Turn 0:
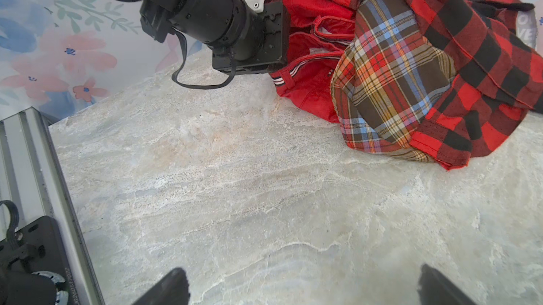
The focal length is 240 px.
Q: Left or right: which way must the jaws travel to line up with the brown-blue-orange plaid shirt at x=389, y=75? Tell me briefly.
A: Right, that's it.
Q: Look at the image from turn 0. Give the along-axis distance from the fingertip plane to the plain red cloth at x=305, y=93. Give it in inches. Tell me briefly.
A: Close to 12.4 in.
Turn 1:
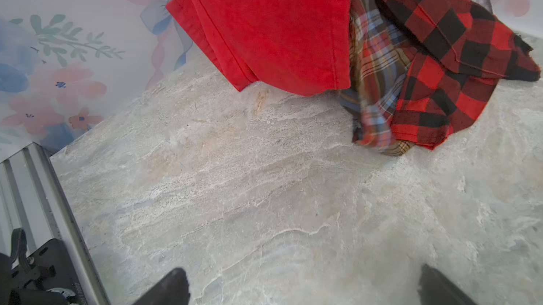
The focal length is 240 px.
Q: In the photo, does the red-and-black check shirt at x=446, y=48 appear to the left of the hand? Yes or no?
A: no
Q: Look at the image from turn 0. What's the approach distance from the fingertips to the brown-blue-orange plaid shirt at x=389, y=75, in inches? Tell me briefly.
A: Estimated 10.8 in.
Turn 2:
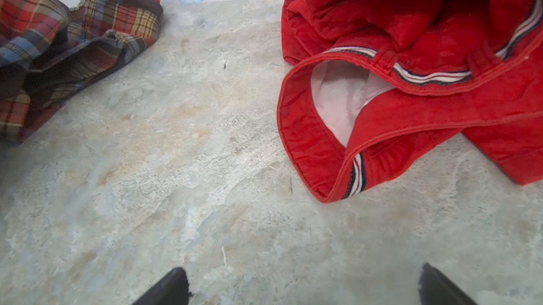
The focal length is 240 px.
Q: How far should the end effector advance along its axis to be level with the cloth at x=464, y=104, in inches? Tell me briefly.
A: Roughly 2.7 in.
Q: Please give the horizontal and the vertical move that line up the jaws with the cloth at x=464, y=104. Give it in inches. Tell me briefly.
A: Move 3.6 in right and 1.7 in up.
